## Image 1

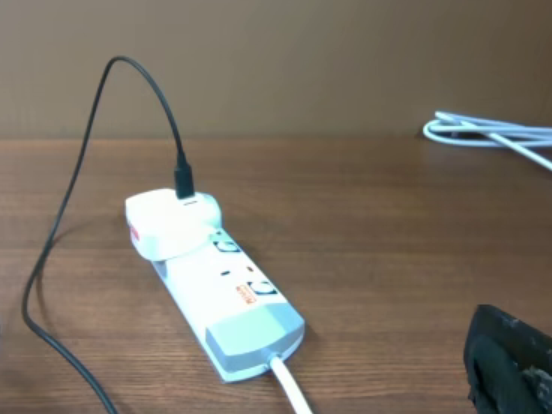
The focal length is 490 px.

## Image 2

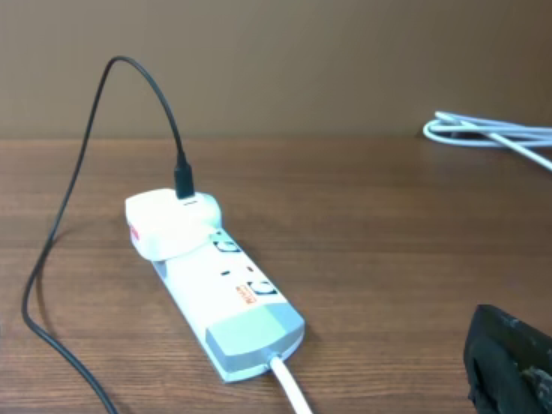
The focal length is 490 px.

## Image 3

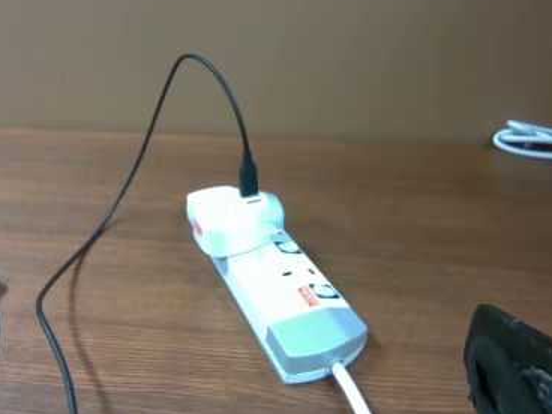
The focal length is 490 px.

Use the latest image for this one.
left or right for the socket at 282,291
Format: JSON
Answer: {"value": "right"}
